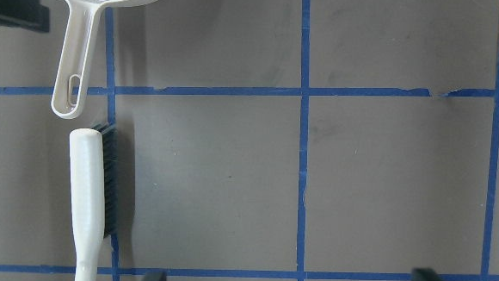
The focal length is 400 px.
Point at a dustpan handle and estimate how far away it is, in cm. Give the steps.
Pixel: (75, 67)
Opposite edges: (66, 118), (85, 3)
Span in the image = sqrt((85 - 66)^2 + (118 - 3)^2) = 117 px
True span: about 13.1 cm
Depth = focal length * true span / span in the image = 400 * 13.1 / 117 = 44.8 cm
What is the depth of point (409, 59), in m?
0.487
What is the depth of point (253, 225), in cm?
51.7
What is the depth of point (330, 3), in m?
0.483
